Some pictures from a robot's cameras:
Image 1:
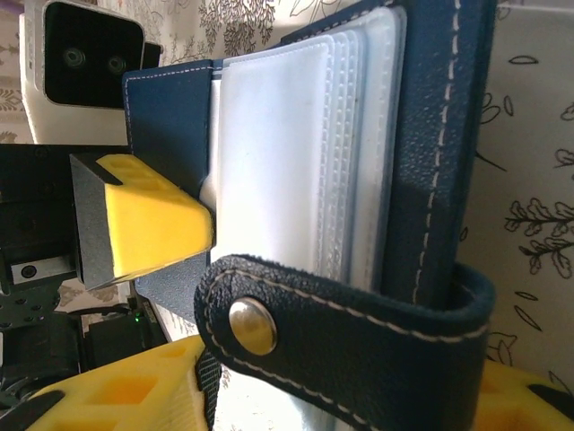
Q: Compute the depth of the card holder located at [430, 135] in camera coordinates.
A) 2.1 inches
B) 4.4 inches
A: A
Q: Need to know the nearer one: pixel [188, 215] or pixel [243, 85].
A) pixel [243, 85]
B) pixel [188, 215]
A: A
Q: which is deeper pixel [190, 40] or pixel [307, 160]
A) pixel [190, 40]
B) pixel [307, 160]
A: A
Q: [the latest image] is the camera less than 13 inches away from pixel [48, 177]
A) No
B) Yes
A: B
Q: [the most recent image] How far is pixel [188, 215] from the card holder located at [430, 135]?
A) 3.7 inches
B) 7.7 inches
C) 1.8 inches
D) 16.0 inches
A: A
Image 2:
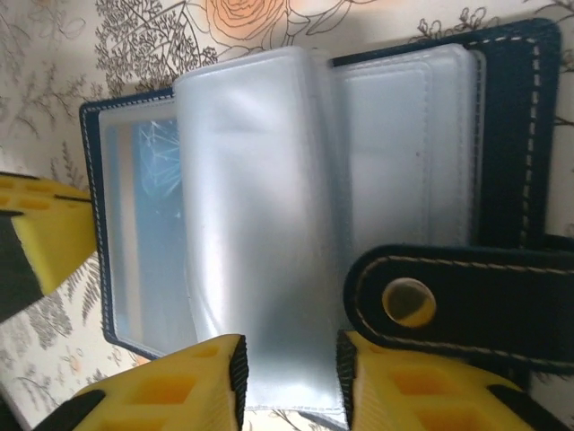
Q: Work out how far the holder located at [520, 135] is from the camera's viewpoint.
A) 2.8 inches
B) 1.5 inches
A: A
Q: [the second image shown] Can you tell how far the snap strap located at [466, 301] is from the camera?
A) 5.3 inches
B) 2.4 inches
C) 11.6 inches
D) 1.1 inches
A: B
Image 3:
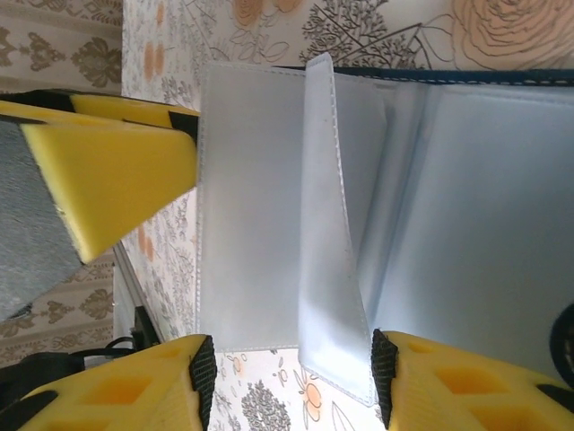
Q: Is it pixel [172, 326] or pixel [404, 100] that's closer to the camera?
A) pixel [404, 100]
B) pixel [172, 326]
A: A
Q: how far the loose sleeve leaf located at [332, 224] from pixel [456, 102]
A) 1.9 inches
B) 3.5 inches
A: A
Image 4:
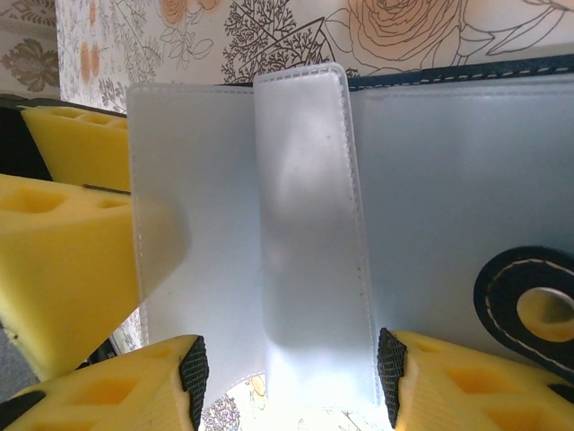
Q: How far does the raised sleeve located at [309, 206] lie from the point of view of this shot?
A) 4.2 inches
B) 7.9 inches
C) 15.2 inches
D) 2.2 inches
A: A
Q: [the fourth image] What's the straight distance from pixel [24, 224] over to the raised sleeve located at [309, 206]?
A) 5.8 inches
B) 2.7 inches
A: B
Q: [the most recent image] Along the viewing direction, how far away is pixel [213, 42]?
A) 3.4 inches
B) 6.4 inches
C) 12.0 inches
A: B
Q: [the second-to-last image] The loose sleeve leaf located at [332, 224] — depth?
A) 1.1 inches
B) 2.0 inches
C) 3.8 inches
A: C
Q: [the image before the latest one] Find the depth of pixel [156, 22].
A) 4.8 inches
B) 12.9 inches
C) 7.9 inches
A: B
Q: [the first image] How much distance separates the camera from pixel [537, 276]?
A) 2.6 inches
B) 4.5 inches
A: A
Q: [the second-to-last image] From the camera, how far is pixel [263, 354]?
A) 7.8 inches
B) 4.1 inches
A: A
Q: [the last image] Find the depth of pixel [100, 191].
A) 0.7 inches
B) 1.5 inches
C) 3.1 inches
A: C
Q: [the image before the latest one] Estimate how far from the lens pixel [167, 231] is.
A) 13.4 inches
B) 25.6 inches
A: A
